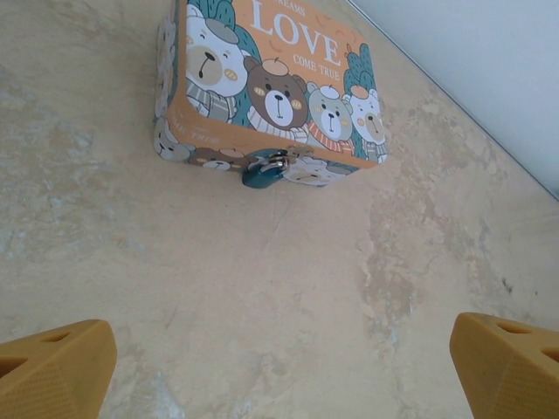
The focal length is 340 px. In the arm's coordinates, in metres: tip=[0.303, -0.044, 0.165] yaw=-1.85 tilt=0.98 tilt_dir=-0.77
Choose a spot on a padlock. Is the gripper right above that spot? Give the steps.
Padlock: pixel (261, 173)
Spot straight below the gripper: (136, 332)
Gap right in the picture ≈ 0.070 m
Gap up in the picture ≈ 0.118 m
Picture right, in the arm's axes = (cos(yaw), sin(yaw)) = (cos(-1.85), sin(-1.85)) = (-0.276, -0.961)
Picture up, in the arm's axes = (-sin(yaw), cos(yaw)) = (0.961, -0.276)
Move = gap right · picture right + gap up · picture up = 0.070 · (-0.276, -0.961) + 0.118 · (0.961, -0.276) = (0.094, -0.100) m
Goal = tip + move = (0.303, -0.044) + (0.094, -0.100) = (0.397, -0.144) m
Distance to move = √(0.094² + (-0.100)²) = 0.137 m
Lined up (within 0.02 m)? 0.137 ≥ 0.02, so no
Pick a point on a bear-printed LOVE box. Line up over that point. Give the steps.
Bear-printed LOVE box: pixel (272, 78)
Spot straight below the gripper: (136, 332)
Gap right in the picture ≈ 0.044 m
Gap up in the picture ≈ 0.162 m
Picture right, in the arm's axes = (cos(yaw), sin(yaw)) = (cos(-1.85), sin(-1.85)) = (-0.276, -0.961)
Picture up, in the arm's axes = (-sin(yaw), cos(yaw)) = (0.961, -0.276)
Move = gap right · picture right + gap up · picture up = 0.044 · (-0.276, -0.961) + 0.162 · (0.961, -0.276) = (0.144, -0.087) m
Goal = tip + move = (0.303, -0.044) + (0.144, -0.087) = (0.447, -0.131) m
Distance to move = √(0.144² + (-0.087)²) = 0.168 m
Lined up before moving (within 0.02 m)? 0.168 ≥ 0.02, so no
